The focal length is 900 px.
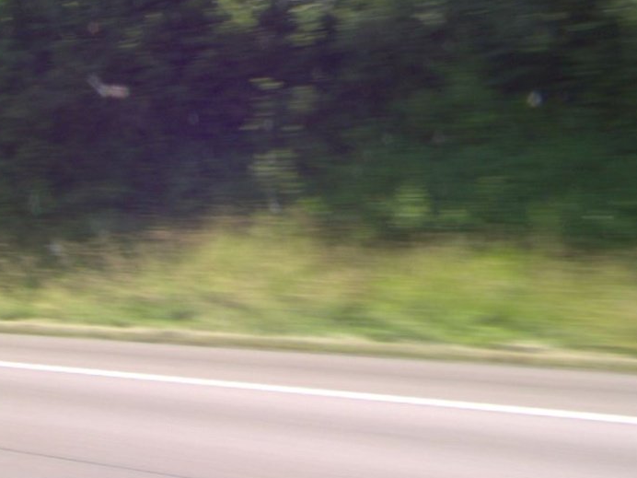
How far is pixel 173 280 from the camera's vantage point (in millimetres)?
18685

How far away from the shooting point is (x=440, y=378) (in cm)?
1099

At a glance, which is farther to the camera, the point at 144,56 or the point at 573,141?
the point at 144,56

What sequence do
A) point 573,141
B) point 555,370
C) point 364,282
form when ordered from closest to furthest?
point 555,370, point 364,282, point 573,141

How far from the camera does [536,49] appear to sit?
19.4 m

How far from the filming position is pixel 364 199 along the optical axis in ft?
64.4

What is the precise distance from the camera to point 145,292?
18.4 m

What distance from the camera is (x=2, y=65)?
2509cm

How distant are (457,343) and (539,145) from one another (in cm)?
723

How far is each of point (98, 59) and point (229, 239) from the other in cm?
741

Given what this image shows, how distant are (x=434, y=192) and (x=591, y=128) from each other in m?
3.79

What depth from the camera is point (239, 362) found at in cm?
1204

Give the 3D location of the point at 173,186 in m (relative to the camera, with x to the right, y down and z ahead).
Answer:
(-3.62, -1.24, 22.17)

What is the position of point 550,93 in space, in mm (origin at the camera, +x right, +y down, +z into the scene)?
(5167, -3168, 21333)

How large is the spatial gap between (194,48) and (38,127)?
5515 mm

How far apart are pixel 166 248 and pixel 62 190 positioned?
19.9 ft

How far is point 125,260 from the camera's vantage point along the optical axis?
20.2 meters

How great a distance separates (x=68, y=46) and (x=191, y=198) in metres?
5.98

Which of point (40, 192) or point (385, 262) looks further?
point (40, 192)

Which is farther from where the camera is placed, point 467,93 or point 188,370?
point 467,93

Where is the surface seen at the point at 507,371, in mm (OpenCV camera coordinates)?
(2293, 1578, 11612)

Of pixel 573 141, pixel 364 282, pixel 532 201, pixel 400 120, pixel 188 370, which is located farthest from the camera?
pixel 400 120

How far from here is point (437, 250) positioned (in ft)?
58.7
